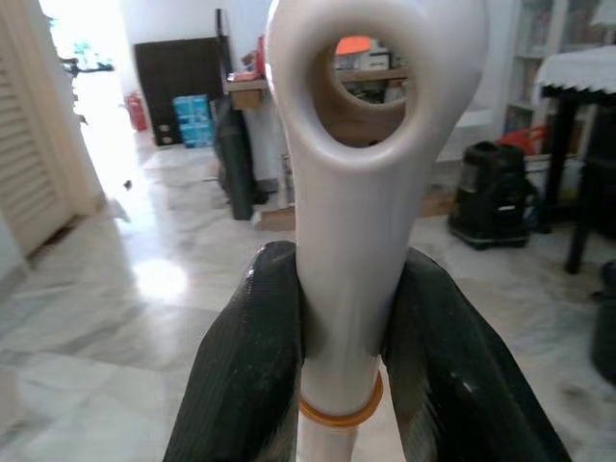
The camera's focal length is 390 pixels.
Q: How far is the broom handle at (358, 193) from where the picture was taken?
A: 6.0cm
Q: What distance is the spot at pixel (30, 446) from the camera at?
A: 92.1cm
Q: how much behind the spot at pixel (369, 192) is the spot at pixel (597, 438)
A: 81.0cm
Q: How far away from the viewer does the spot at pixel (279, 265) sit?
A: 7.5cm
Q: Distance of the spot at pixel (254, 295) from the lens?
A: 6.8cm
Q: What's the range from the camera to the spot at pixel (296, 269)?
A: 7.6cm
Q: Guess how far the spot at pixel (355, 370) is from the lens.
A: 8.9cm
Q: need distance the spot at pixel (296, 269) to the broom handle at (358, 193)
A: 2.3cm
